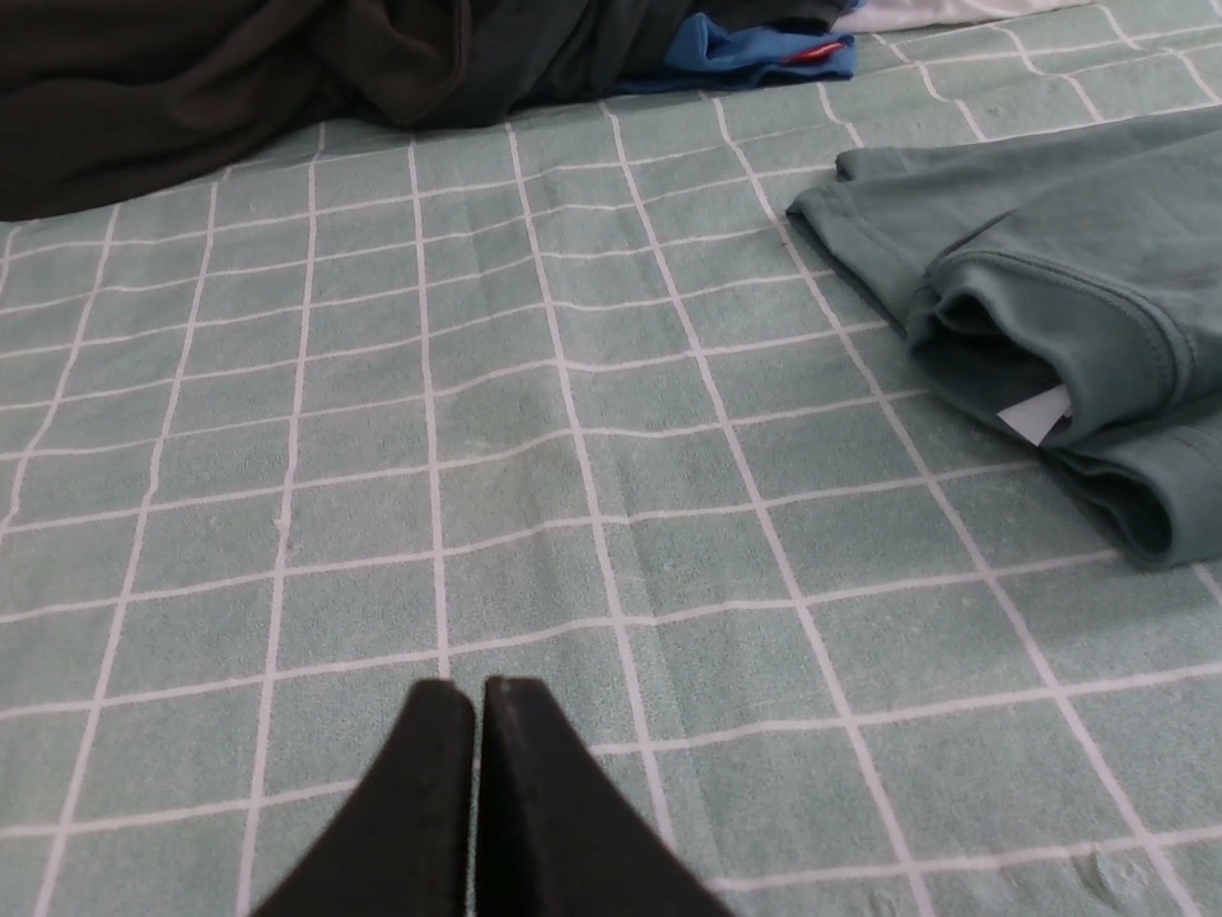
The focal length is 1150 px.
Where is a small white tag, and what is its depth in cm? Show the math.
Position in the image: (1039, 412)
Endpoints: (1016, 432), (1061, 385)
Span in the image = sqrt((1061 - 1016)^2 + (432 - 385)^2) = 65 px
True span: about 1.6 cm
Distance from the camera = focal length * true span / span in the image = 1150 * 1.6 / 65 = 28.3 cm
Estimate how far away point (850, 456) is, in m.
0.34
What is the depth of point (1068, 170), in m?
0.44
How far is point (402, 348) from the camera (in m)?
0.43
